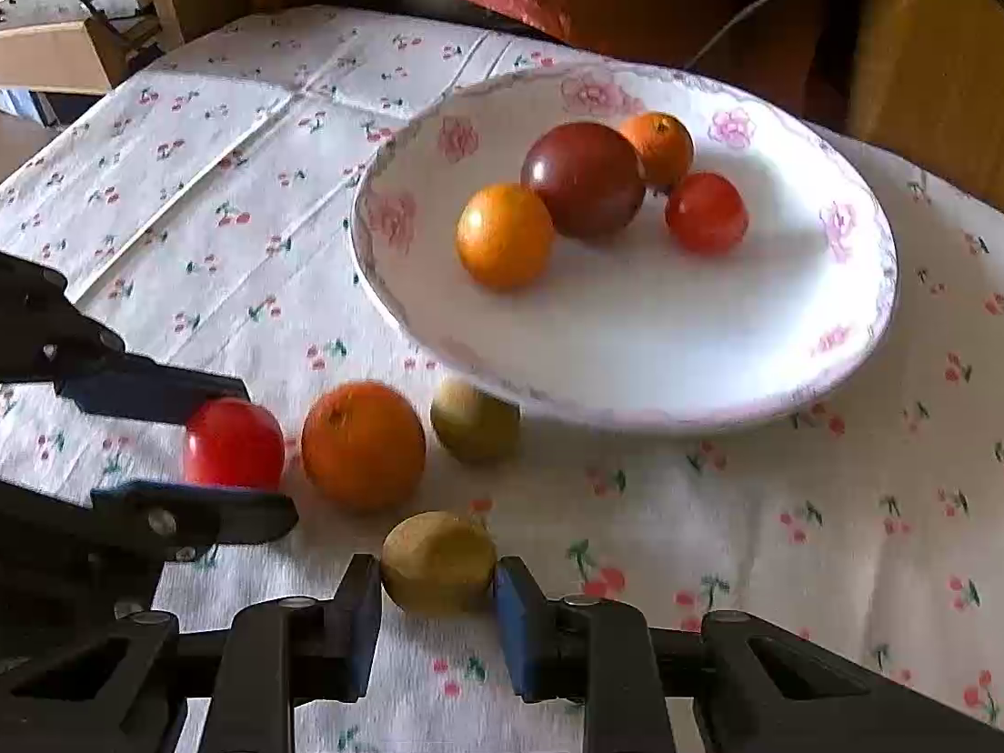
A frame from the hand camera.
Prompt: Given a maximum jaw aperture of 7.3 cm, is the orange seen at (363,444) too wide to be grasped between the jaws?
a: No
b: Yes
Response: a

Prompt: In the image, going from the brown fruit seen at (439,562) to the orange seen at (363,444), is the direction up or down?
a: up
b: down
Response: a

